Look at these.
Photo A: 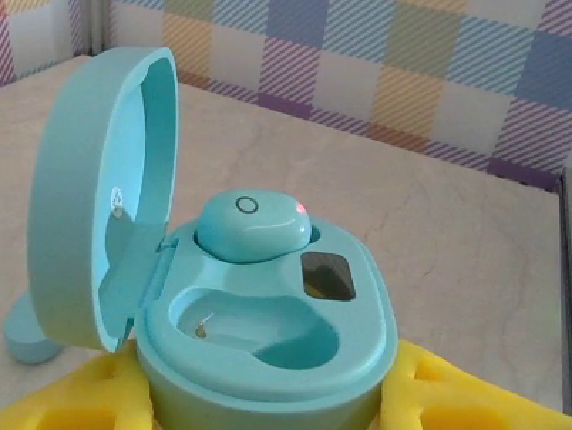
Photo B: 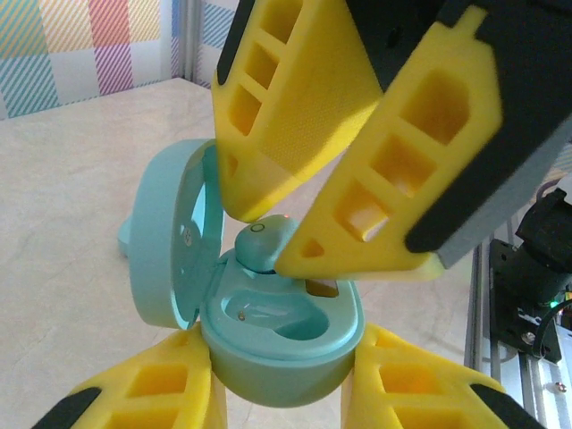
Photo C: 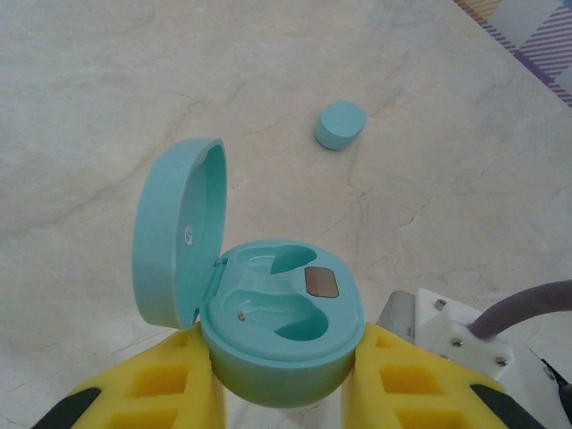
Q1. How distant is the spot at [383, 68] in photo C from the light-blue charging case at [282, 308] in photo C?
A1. 46.6 cm.

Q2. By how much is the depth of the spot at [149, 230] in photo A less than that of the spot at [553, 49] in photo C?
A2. 51.7 cm.

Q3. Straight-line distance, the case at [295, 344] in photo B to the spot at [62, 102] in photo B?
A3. 72.7 cm.

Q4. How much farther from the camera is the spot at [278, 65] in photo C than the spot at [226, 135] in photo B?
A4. 31.9 cm.

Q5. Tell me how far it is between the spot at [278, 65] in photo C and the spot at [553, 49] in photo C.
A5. 55.2 cm.

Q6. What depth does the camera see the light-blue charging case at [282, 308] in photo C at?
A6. 8.7 cm.

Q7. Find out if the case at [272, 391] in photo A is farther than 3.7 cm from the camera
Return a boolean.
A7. True

